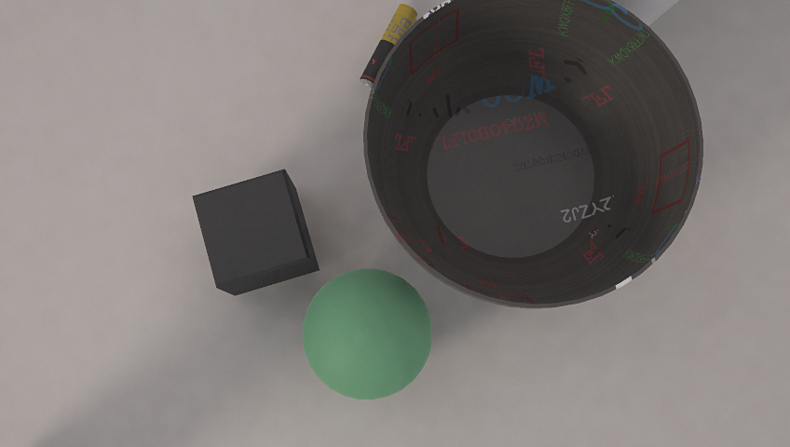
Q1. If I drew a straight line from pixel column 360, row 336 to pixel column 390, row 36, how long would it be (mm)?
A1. 155mm

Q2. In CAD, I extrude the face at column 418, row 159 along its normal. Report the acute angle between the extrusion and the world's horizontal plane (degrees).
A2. 42°

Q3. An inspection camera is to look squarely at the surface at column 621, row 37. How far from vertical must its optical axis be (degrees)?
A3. 82°

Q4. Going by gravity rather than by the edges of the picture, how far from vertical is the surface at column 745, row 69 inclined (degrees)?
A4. 90°

